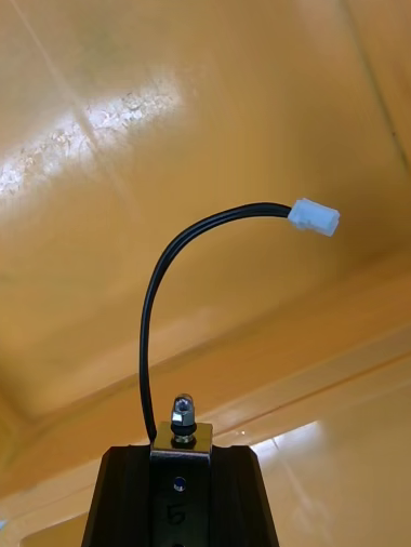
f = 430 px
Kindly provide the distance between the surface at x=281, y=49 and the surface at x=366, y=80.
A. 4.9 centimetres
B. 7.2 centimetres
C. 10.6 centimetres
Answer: A
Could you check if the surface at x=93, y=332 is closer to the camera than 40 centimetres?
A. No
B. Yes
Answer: B
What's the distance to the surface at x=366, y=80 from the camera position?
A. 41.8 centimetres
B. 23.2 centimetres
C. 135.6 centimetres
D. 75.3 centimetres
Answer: B
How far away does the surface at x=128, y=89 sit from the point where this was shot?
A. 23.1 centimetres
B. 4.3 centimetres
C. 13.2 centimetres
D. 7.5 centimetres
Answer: A
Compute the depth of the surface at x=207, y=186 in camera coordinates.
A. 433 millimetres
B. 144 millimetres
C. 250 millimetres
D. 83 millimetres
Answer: C
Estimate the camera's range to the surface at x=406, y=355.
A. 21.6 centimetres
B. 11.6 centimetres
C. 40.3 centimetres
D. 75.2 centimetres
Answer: A
